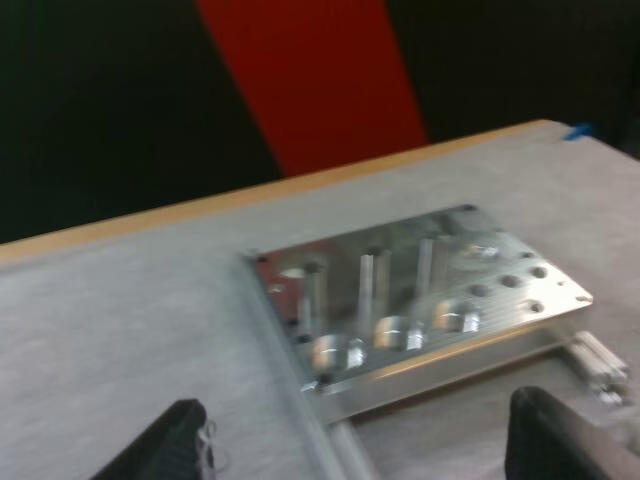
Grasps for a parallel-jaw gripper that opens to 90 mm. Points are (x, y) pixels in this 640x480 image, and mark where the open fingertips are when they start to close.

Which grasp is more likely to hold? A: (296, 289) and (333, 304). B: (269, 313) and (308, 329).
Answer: A

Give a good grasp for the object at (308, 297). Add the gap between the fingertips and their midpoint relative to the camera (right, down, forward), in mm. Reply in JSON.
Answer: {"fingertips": [[296, 291], [328, 307]], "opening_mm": 35, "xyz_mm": [-17, 39, 490]}

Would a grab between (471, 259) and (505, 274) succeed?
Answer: No

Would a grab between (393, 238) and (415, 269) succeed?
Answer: No

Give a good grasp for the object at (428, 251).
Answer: [[416, 251], [440, 285]]

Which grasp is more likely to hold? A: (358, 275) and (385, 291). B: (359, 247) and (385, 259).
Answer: A

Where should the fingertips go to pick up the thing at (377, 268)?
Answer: [[348, 283], [393, 283]]

